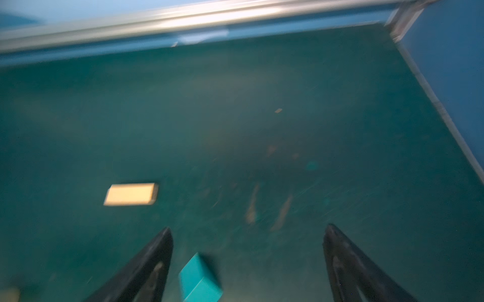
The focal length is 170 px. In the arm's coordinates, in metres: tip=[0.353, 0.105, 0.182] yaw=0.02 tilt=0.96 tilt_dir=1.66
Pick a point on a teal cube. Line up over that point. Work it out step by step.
Teal cube: pixel (200, 288)
Where the gripper would land: (254, 236)
Offset right in the picture ≈ -0.065 m
Offset up in the picture ≈ -0.052 m
Picture right, in the arm's axes = (cos(yaw), sin(yaw)) = (cos(0.02), sin(0.02)) = (1.000, 0.020)
Picture up, in the arm's axes = (-sin(yaw), cos(yaw)) = (-0.020, 1.000)
Move = offset right * picture right + offset up * picture up = -0.065 * (1.000, 0.020) + (-0.052) * (-0.020, 1.000) = (-0.064, -0.053) m
Goal = tip + move = (0.353, 0.105) + (-0.064, -0.053) = (0.289, 0.052) m
Distance to move = sqrt((-0.064)^2 + (-0.053)^2) = 0.083 m
Lined up before moving (within 0.02 m)? 0.083 >= 0.02, so no
